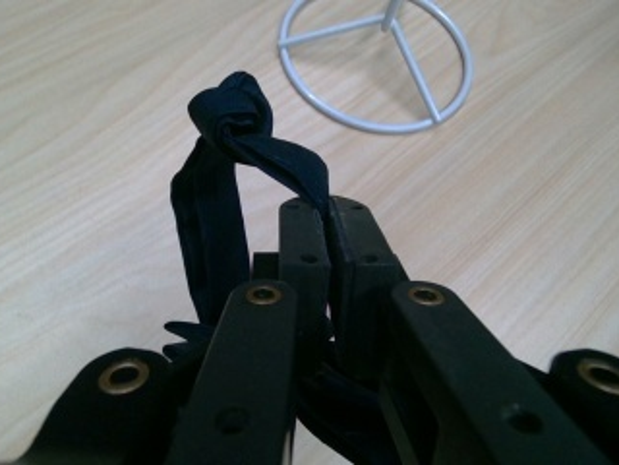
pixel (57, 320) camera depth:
20.2 centimeters.
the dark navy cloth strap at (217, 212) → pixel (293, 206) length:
2.5 centimeters.
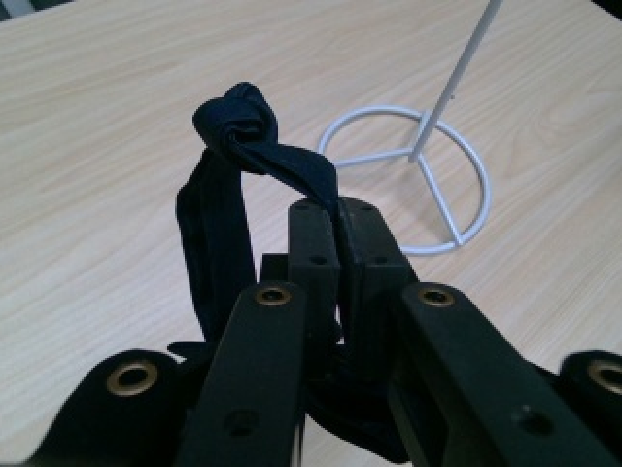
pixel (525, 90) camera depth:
40.0 centimeters.
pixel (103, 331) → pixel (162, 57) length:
23.4 centimeters.
